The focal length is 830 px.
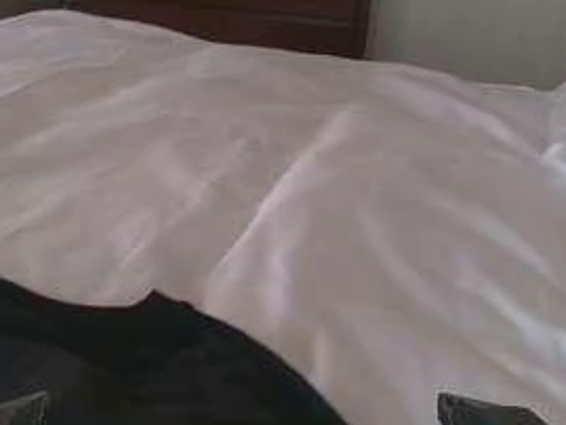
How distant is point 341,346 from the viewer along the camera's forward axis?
548 mm

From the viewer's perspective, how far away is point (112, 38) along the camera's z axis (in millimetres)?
1401

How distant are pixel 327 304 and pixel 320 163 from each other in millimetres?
279

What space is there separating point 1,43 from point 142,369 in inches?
38.67

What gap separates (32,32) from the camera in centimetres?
137.7

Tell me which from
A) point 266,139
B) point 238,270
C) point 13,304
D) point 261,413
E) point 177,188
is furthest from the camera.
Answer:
point 266,139

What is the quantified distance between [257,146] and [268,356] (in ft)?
1.519

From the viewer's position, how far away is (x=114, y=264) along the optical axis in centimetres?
60.8

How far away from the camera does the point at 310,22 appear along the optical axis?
2.838 m

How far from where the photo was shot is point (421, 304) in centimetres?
61.7

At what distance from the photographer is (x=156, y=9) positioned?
9.542ft

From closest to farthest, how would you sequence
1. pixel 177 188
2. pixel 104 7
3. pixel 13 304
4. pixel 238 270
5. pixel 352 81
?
pixel 13 304, pixel 238 270, pixel 177 188, pixel 352 81, pixel 104 7

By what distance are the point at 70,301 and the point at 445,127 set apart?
0.666 m

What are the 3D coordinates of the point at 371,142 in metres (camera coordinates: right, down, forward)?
(0.097, -0.079, 0.942)

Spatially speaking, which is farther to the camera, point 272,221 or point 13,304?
point 272,221

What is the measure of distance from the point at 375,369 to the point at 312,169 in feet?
1.091

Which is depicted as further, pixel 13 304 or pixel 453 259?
pixel 453 259

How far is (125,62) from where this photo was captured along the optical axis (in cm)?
125.3

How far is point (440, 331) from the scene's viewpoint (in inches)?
23.10

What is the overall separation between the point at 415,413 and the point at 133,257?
9.58 inches

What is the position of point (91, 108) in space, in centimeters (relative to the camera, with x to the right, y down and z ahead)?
(-23.3, -12.6, 98.9)

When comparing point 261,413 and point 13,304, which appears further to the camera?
point 13,304

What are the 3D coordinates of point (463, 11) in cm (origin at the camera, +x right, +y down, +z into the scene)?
(66.6, -74.7, 315.6)
